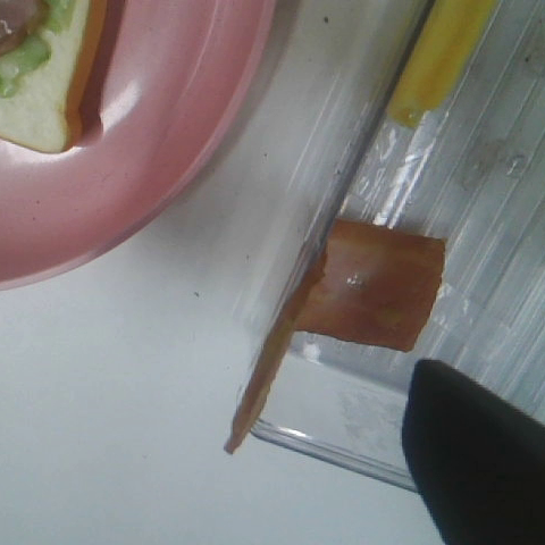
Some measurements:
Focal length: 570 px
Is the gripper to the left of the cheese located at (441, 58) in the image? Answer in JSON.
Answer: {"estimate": true}
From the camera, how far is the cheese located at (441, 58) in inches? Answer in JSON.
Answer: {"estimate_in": 4.8}
